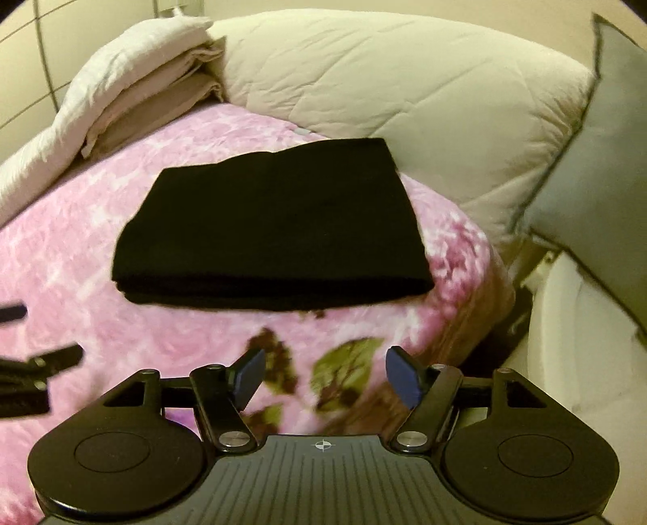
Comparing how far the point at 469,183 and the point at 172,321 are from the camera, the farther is the point at 469,183.
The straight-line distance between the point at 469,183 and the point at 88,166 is 0.905 metres.
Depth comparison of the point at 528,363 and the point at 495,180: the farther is the point at 495,180.
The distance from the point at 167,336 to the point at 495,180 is 0.446 metres.
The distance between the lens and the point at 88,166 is 0.618 metres.
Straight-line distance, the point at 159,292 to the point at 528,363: 0.392 metres.
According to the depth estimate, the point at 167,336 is 0.279 metres from the camera.
